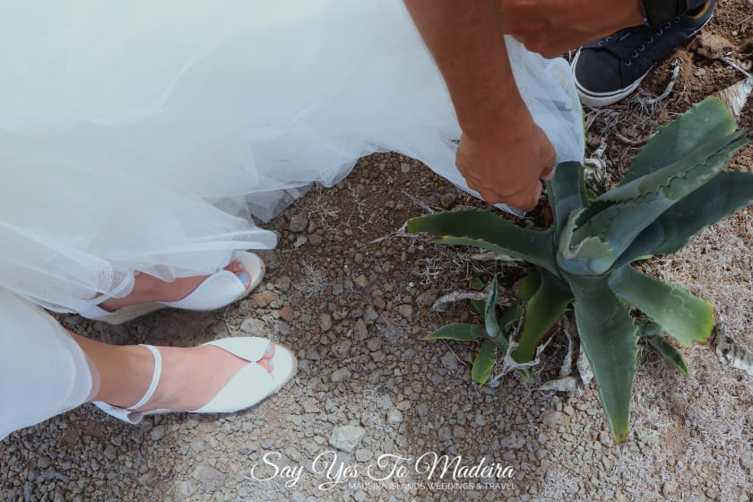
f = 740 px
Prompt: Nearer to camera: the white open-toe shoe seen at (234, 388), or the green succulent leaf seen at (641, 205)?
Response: The green succulent leaf

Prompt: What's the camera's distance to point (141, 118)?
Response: Around 24.5 inches

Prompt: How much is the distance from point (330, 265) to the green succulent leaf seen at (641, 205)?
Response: Around 16.5 inches

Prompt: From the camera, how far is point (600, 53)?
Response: Around 35.5 inches

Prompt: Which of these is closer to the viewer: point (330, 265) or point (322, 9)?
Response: Point (322, 9)

